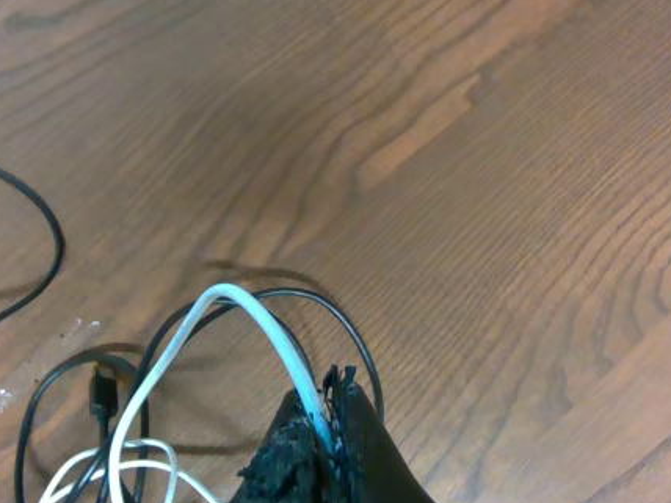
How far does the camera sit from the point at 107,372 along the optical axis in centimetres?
31.1

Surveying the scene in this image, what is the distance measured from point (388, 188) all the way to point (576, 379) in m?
0.17

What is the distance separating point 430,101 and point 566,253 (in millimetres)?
139

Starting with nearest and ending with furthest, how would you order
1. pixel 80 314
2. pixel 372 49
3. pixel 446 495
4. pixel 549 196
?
pixel 446 495 < pixel 80 314 < pixel 549 196 < pixel 372 49

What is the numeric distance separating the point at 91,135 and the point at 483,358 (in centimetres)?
30.8

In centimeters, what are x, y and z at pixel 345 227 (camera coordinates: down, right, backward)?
(-1.6, 0.6, -33.9)

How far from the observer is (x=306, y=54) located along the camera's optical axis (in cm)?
37.6

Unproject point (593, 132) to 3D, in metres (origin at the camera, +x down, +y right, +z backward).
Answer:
(-0.083, 0.179, -0.361)

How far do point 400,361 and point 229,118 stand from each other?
0.20 m

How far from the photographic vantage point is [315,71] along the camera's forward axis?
1.222 feet

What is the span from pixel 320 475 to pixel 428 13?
0.39 meters

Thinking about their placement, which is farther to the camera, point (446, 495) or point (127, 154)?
point (127, 154)

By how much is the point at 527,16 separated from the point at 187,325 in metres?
0.33

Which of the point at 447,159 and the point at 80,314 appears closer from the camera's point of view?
the point at 80,314

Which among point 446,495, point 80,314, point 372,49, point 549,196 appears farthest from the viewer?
point 372,49

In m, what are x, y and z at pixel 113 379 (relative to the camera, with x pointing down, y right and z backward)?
(0.080, -0.139, -0.310)

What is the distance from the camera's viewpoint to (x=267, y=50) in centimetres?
37.7

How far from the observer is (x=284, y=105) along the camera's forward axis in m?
0.36

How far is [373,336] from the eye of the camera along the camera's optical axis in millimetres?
320

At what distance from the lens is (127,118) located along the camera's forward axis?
36.0 cm

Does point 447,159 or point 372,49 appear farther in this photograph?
point 372,49

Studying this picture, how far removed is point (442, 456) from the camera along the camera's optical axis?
0.30 meters

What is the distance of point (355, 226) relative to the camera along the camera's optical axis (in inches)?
13.37
